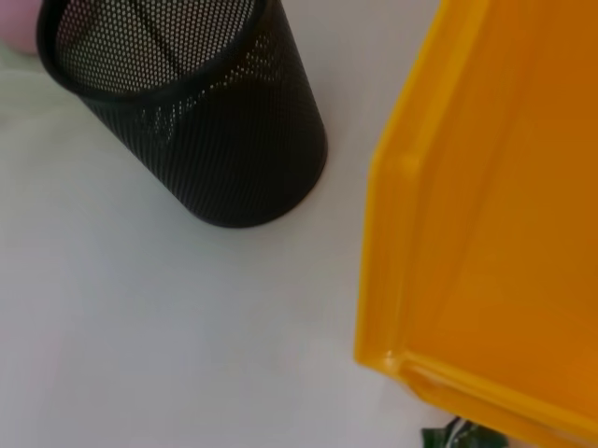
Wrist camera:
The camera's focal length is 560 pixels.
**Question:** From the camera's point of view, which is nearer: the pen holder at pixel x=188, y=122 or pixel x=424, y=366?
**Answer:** pixel x=424, y=366

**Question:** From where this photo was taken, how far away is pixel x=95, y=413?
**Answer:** around 24.3 cm

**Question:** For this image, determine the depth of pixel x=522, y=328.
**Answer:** around 21.7 cm

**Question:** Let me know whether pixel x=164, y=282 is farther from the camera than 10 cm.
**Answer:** yes

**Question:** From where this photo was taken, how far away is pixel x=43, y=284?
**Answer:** around 27.6 cm

